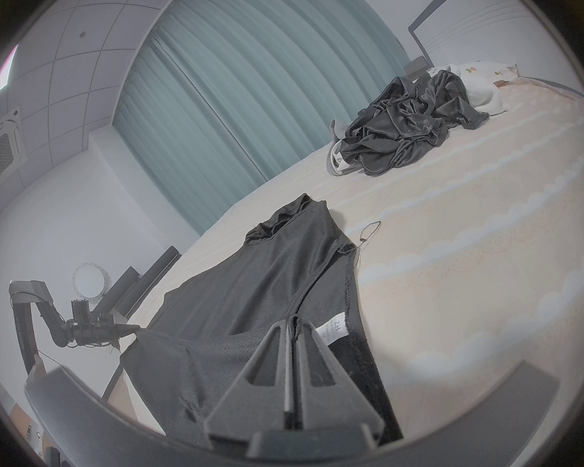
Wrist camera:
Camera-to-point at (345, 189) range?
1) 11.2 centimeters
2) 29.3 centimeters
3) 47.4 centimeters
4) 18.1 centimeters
2
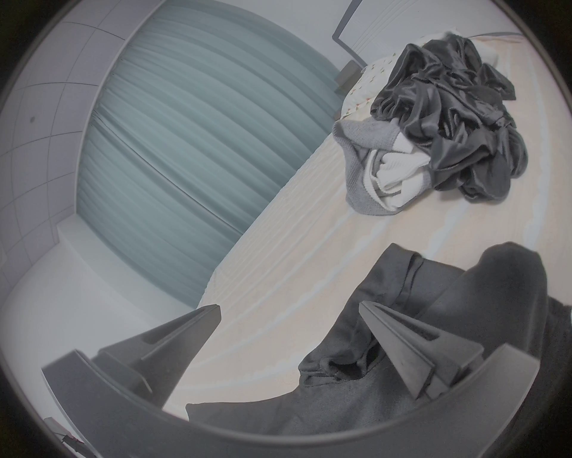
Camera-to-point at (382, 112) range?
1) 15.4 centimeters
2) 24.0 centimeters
1
